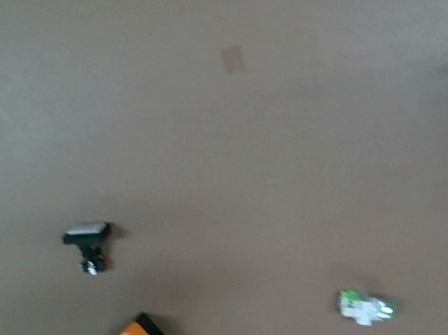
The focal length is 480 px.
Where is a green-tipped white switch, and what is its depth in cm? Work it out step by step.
Location: (368, 307)
Opposite edges: (338, 301), (392, 317)
Apparent size = √((392 - 338)² + (317 - 301)²) = 56 px
Physical size ≈ 7.0 cm
Depth = focal length · physical size / apparent size = 480 · 7.0 / 56 = 60.0 cm
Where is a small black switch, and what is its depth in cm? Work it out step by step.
Location: (87, 243)
Opposite edges: (87, 222), (87, 273)
Apparent size = 273 - 222 = 51 px
Physical size ≈ 6.5 cm
Depth = focal length · physical size / apparent size = 480 · 6.5 / 51 = 61.2 cm
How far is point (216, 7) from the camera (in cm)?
56.0
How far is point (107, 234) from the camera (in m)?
0.596
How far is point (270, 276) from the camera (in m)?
0.610
